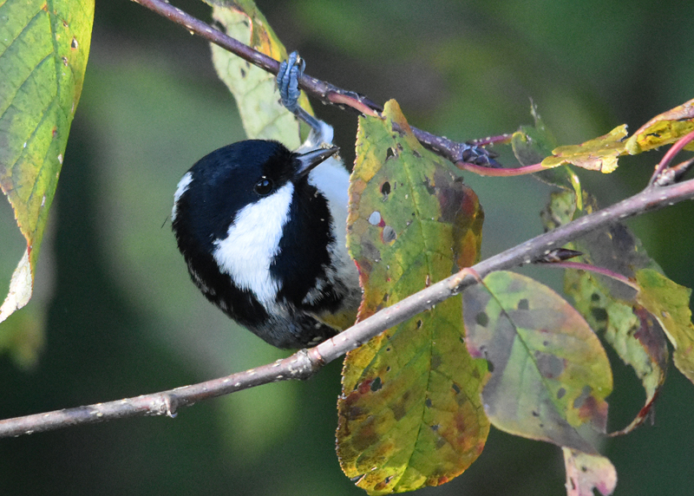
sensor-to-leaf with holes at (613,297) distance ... 7.4 inches
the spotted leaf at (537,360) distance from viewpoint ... 6.9 inches
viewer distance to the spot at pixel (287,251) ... 9.7 inches
